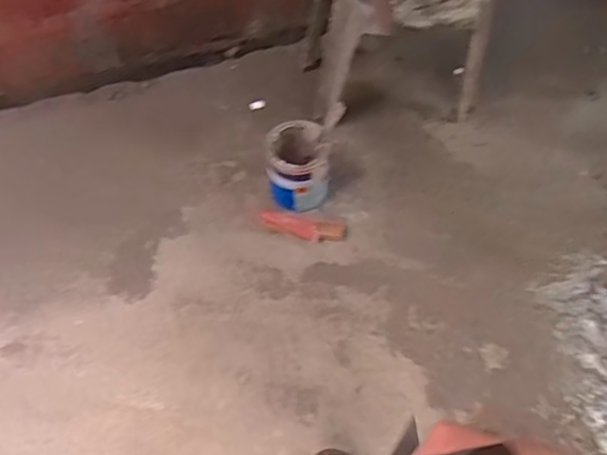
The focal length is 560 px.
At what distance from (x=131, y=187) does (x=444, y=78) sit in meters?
0.977

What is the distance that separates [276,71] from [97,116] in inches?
21.37

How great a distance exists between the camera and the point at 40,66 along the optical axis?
5.869 ft

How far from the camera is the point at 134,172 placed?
1595 millimetres

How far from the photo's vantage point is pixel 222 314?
1415 millimetres

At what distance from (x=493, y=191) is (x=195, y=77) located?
36.15 inches

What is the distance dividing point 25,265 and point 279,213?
675 mm

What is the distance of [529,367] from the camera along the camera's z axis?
52.89 inches

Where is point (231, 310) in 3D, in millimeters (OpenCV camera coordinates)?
(-180, 209, 1416)

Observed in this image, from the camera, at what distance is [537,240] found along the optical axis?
150.2cm

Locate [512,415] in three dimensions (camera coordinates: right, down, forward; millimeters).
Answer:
(483, 433, 1302)

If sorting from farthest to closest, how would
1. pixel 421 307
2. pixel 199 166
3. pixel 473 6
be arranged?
pixel 199 166 → pixel 421 307 → pixel 473 6

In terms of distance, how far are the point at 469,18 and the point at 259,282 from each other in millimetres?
807

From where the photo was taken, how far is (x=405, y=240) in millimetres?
1543

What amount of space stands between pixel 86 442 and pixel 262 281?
55.0cm

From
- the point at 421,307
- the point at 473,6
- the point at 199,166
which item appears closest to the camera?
the point at 473,6

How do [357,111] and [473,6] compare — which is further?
[357,111]

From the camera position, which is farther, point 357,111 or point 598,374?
point 357,111

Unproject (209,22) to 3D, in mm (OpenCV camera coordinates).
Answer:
(-309, -675, 1852)

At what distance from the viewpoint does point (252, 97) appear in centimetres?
166.1

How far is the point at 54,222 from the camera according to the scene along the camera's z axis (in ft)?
5.022

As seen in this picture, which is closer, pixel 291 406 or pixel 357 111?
pixel 291 406

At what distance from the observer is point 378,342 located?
140.0 centimetres
